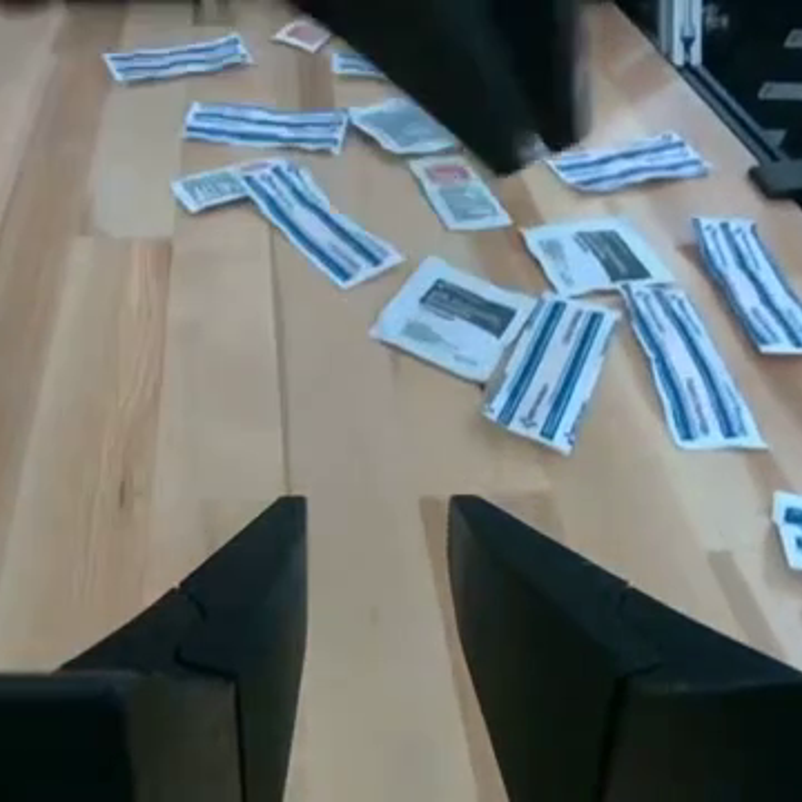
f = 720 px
- If the image were flipped so that left becomes right, which side of the narrow fabric bandage packet at pixel (x=785, y=330) would the blue-striped strip at pixel (x=558, y=304) be on, left or right?
a. right
b. left
- a. right
- If a cursor that belongs on the printed strip at pixel (x=705, y=404) sat on the blue-striped strip at pixel (x=558, y=304) instead, which way would it be off, right or left?
a. left
b. right
- a. left
- If you faced the camera, which of your ears, right or left, would be nearer to the narrow fabric bandage packet at pixel (x=785, y=330)?
a. left
b. right
- a. left
